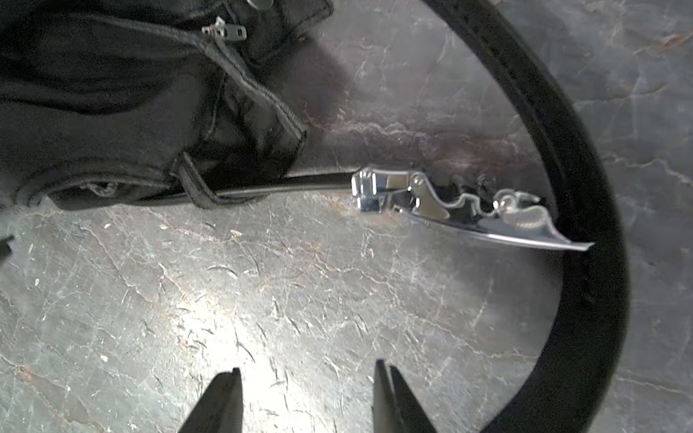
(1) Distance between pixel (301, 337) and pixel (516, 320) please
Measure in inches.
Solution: around 3.9 inches
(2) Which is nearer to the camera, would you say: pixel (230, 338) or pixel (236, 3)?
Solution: pixel (236, 3)
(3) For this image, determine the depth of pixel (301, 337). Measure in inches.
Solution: around 7.3 inches
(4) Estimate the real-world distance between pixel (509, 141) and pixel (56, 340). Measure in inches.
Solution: around 11.3 inches
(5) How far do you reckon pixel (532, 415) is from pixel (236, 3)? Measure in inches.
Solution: around 8.5 inches
